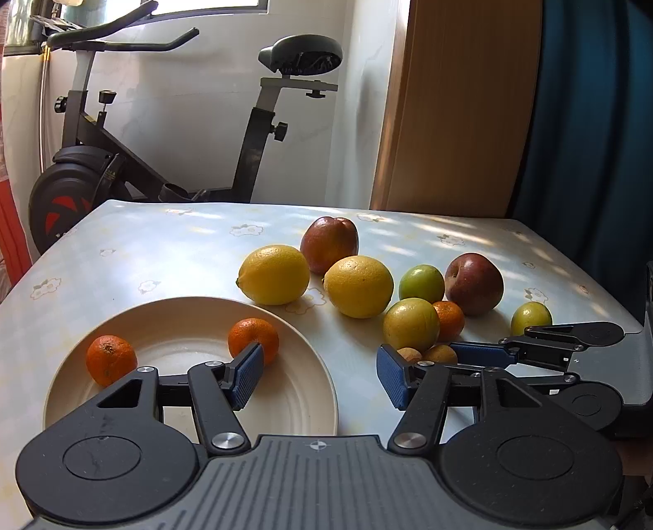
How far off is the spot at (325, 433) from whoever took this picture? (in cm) 16.1
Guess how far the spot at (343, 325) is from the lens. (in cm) 27.6
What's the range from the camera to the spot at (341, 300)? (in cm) 26.4
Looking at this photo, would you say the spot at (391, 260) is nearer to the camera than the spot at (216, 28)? yes
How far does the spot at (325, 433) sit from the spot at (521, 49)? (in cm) 73.0
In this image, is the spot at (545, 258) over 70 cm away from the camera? no
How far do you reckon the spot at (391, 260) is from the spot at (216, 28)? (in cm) 102.2
